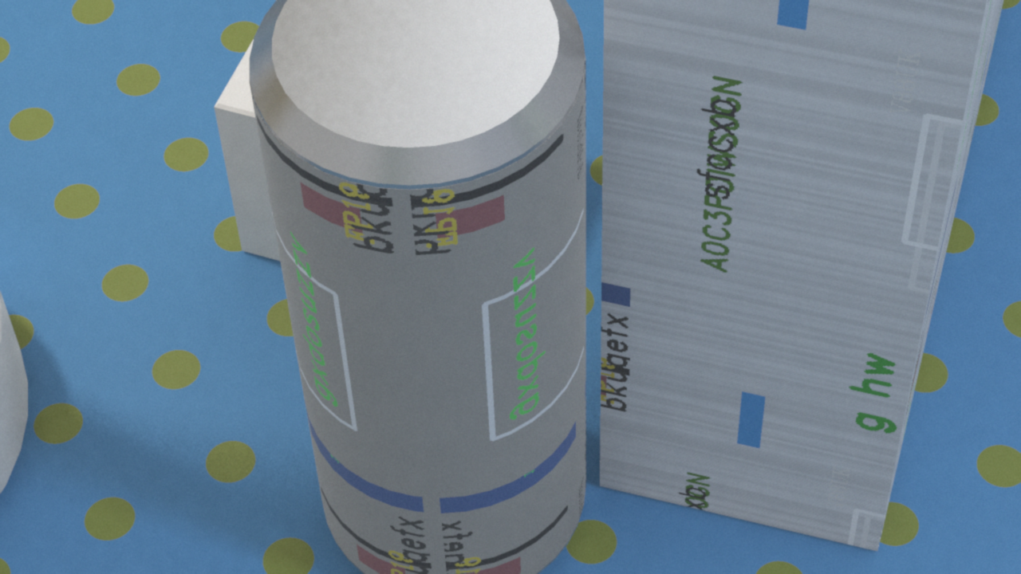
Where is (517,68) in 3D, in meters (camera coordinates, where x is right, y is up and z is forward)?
(0.001, 0.034, 0.348)

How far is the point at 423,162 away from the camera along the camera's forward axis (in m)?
0.339

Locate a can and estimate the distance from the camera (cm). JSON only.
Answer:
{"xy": [434, 270], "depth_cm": 35.6}

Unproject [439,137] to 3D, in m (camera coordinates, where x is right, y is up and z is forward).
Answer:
(-0.011, 0.023, 0.340)

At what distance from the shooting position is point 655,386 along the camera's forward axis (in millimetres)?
425

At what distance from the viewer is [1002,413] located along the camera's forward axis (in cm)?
46.8

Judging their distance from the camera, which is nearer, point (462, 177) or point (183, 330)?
point (462, 177)

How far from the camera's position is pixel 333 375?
390 millimetres

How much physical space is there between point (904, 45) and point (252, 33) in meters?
0.237

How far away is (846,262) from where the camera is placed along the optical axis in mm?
381

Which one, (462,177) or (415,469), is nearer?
(462,177)

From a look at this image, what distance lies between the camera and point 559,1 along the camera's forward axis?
36.0 centimetres

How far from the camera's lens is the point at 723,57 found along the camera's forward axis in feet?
1.150

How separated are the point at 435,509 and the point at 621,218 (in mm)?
66

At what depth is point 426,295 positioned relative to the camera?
14.22 inches

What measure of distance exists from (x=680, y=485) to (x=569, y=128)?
120mm

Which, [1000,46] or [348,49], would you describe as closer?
[348,49]

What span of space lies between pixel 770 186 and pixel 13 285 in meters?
0.197
